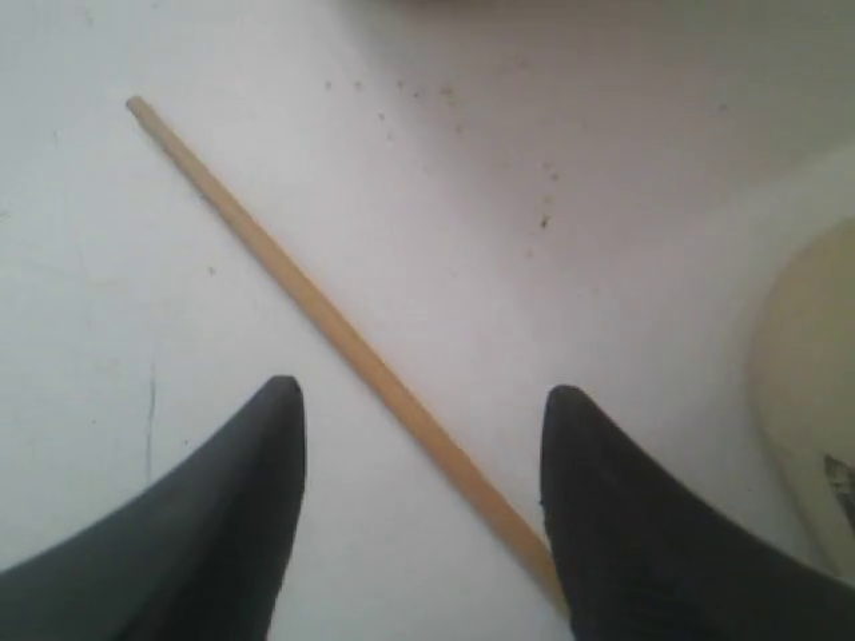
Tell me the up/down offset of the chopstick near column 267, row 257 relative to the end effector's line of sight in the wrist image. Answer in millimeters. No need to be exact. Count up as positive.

15

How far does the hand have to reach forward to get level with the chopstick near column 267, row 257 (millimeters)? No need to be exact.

87

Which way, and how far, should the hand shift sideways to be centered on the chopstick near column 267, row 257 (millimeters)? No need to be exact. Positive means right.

-47

